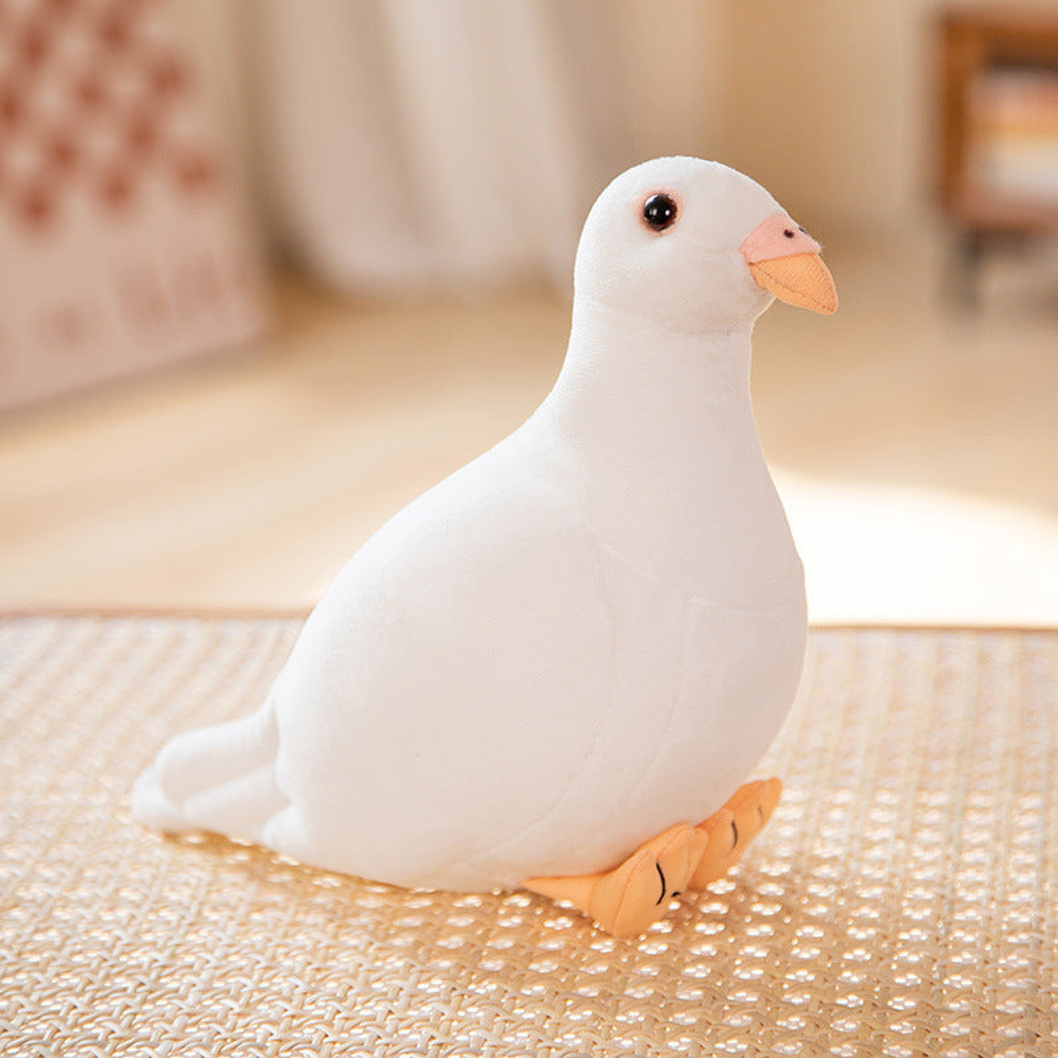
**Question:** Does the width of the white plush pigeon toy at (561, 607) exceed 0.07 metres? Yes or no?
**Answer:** Yes

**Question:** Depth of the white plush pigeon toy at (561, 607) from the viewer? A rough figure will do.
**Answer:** 0.69 metres

